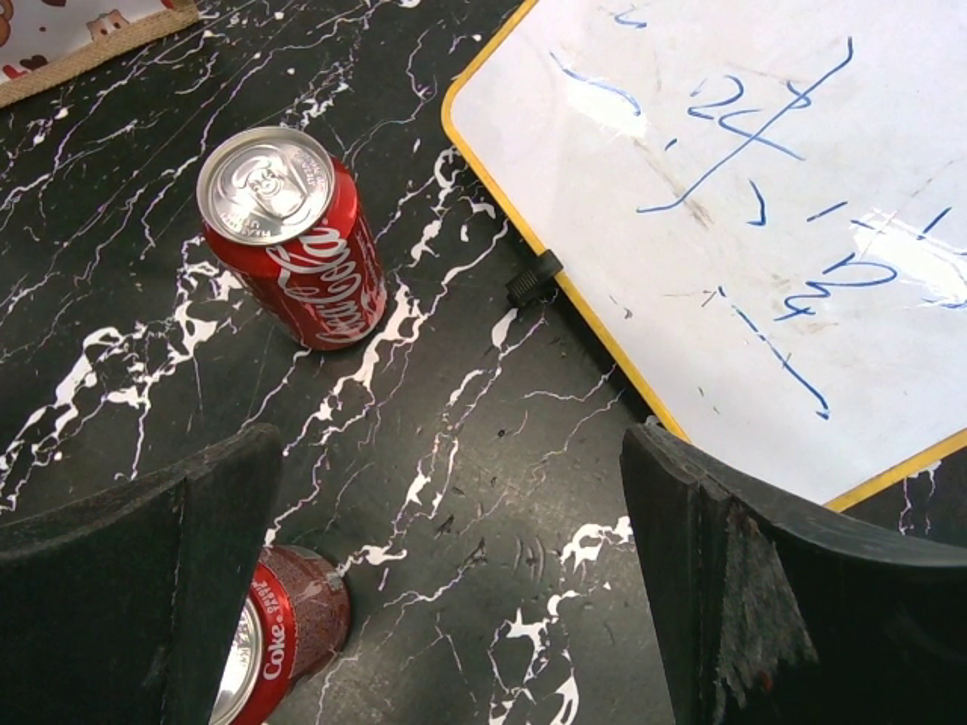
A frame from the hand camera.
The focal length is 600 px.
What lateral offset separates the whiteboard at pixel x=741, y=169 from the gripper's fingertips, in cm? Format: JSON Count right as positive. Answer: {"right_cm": 13.0}
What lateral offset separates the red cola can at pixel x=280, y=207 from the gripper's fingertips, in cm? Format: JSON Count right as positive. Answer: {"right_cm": -6.9}
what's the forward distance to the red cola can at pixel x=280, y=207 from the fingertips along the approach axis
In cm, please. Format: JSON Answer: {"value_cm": 11.2}
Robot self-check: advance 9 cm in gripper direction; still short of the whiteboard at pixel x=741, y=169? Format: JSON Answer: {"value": true}
